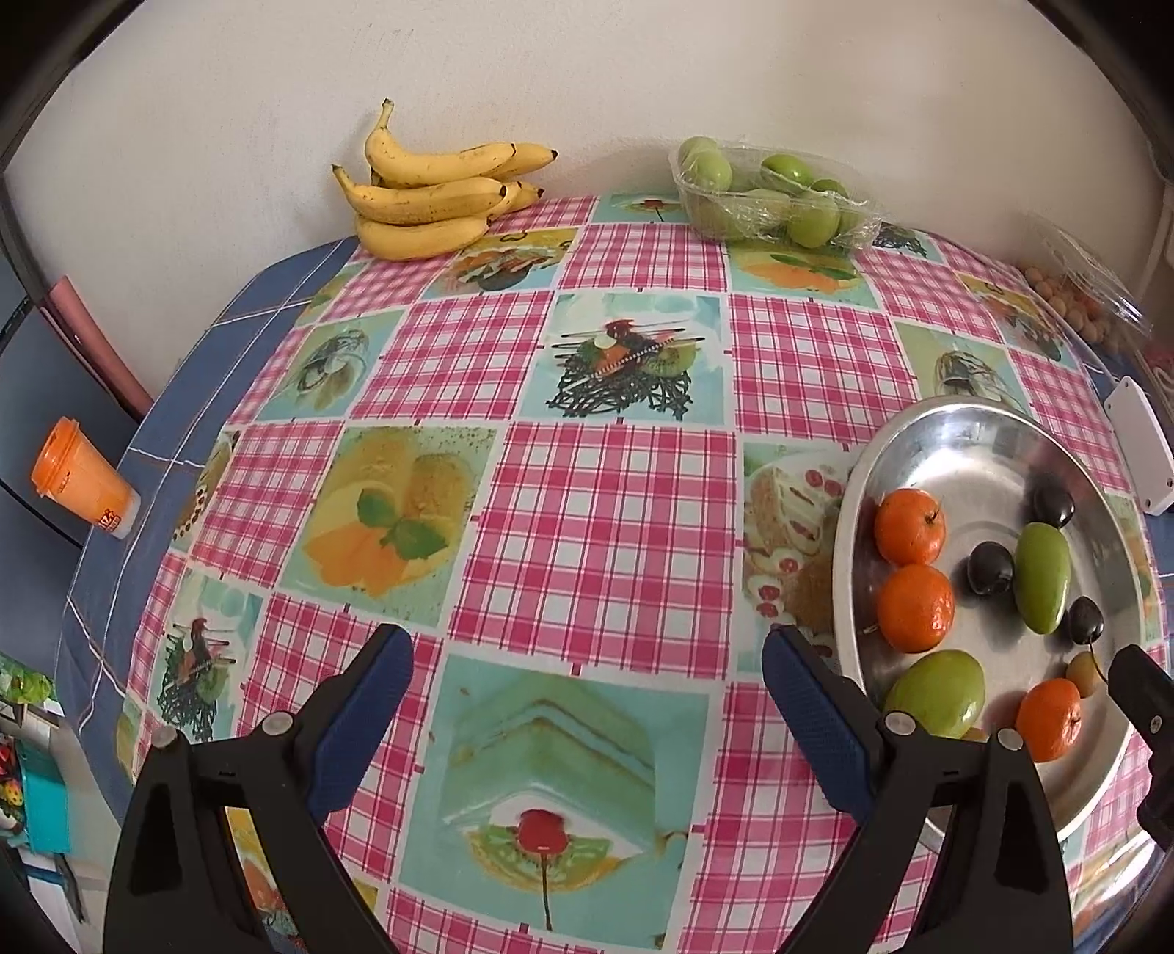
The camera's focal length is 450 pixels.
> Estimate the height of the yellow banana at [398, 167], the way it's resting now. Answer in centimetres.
12.5 centimetres
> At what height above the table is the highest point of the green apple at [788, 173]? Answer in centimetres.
6.5 centimetres
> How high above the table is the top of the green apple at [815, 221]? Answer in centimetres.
5.0 centimetres
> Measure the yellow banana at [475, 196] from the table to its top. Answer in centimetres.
8.9 centimetres
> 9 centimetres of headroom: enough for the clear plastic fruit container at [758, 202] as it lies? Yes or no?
yes
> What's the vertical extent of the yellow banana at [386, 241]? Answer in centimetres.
4.2 centimetres
